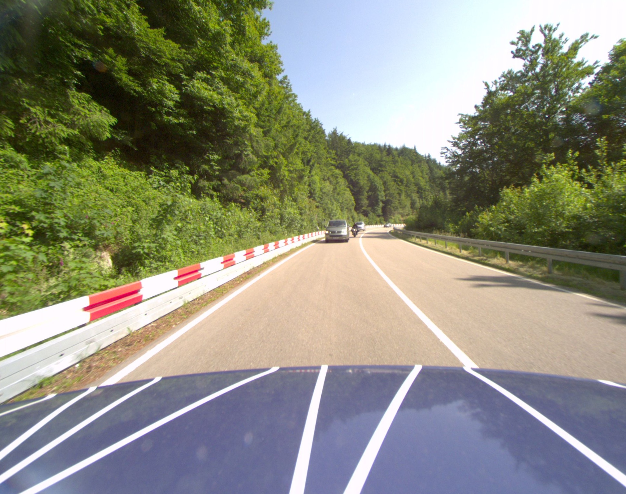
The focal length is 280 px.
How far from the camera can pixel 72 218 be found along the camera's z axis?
6290mm

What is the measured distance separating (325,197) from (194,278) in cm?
5987

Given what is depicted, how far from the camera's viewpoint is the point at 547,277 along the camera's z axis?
7.89m

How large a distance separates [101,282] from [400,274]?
796 centimetres

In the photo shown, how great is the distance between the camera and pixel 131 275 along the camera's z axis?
720cm

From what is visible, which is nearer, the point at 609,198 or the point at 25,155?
the point at 25,155

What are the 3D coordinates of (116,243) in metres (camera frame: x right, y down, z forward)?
(-5.10, -0.10, 7.51)

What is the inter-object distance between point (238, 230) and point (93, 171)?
573 centimetres

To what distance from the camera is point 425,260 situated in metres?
12.1

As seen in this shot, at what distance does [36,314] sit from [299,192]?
30.2 meters

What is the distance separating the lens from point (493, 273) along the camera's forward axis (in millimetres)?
8854

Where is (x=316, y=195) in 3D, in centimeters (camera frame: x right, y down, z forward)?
(91, -995, 5294)

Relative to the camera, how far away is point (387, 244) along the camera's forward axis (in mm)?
20732

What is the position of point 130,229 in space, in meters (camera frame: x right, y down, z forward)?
(-5.30, -0.54, 8.32)

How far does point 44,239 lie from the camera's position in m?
6.13

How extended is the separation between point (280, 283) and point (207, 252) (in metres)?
3.69

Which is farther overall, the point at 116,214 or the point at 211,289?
the point at 116,214

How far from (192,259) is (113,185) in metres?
3.49

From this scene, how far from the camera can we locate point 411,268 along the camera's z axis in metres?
10.1

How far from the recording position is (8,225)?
590cm

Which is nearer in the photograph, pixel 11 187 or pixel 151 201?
pixel 11 187

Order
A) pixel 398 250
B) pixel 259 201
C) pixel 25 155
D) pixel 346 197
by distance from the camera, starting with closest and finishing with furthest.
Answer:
1. pixel 25 155
2. pixel 398 250
3. pixel 259 201
4. pixel 346 197

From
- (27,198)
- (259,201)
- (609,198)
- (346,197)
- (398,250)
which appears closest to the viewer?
(27,198)
